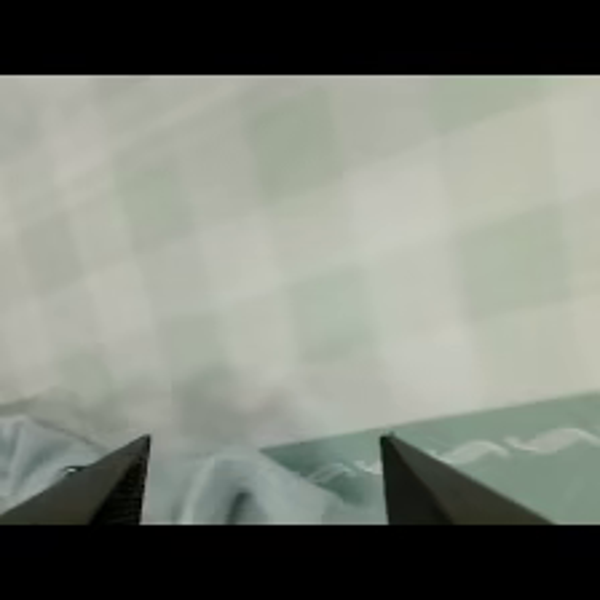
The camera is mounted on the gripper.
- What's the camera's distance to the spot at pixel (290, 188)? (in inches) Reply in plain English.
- In camera coordinates, the spot at pixel (290, 188) has a depth of 11.4 in.
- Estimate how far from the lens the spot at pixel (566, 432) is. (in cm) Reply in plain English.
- Relative to the camera, the spot at pixel (566, 432) sits at a depth of 26.2 cm.
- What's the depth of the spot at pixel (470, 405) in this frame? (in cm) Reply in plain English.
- In this image, the depth of the spot at pixel (470, 405) is roughly 27.7 cm.
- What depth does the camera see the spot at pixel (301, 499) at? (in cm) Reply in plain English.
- The spot at pixel (301, 499) sits 31.7 cm from the camera.
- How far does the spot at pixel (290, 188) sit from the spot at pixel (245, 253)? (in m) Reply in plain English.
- The segment joining the spot at pixel (245, 253) and the spot at pixel (290, 188) has a length of 0.040 m.
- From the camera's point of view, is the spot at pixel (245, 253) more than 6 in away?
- yes
